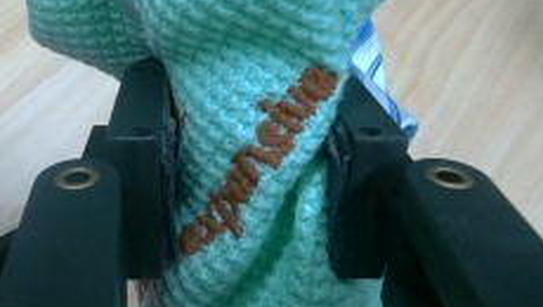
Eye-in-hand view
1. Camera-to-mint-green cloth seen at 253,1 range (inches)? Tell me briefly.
Close to 3.0 inches.
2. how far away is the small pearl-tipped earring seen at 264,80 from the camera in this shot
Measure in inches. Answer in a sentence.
I can't spot any small pearl-tipped earring.
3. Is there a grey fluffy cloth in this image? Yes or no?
no
